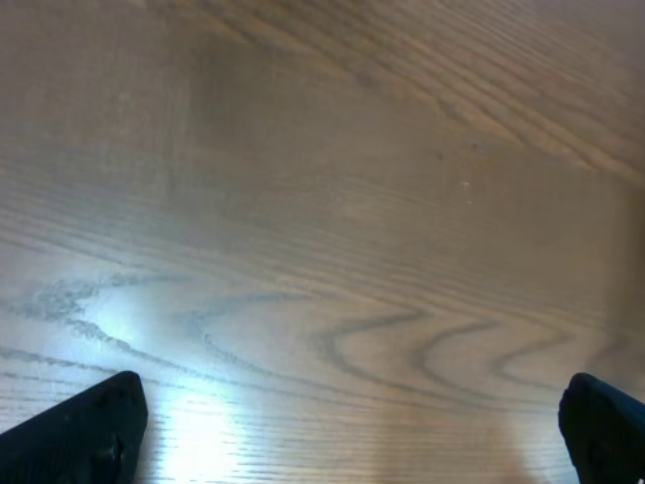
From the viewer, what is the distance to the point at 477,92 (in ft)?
1.304

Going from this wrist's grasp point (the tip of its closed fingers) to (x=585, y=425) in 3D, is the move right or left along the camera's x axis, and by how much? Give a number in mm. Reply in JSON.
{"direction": "right", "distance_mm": 47}

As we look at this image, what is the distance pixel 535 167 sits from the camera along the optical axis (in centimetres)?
42.7

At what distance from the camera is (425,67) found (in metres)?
0.379

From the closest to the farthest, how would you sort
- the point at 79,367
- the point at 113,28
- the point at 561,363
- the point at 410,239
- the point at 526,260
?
the point at 113,28 → the point at 79,367 → the point at 410,239 → the point at 526,260 → the point at 561,363

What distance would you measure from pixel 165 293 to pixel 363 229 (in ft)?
0.553

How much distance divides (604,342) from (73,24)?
0.591 metres

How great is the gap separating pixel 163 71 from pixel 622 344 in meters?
0.561

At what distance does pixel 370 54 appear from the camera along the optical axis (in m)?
0.364

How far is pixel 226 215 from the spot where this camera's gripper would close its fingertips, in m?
0.271

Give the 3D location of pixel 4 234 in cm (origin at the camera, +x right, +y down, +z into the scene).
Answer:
(-21.5, -0.5, 30.8)

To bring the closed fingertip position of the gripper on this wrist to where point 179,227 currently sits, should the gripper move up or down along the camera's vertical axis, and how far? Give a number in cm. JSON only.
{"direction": "up", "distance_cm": 4.5}

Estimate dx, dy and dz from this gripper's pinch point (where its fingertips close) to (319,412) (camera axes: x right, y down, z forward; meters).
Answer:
(-0.008, 0.119, 0.298)

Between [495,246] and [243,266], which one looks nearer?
[243,266]

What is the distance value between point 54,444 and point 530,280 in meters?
0.454

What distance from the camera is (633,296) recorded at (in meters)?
0.491

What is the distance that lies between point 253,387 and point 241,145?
0.200 m

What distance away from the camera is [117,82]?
0.315 meters

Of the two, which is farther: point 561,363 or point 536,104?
point 561,363

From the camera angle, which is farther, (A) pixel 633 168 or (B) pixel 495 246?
(A) pixel 633 168

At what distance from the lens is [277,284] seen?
1.204ft

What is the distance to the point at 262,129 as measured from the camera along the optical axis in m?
0.347

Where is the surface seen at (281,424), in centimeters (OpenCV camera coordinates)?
(-3.5, 16.0, 38.4)

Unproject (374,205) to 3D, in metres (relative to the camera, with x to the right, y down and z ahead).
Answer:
(0.046, -0.032, 0.382)

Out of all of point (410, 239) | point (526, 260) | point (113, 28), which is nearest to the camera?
point (113, 28)

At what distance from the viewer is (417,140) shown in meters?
0.386

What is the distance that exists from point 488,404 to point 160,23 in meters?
0.455
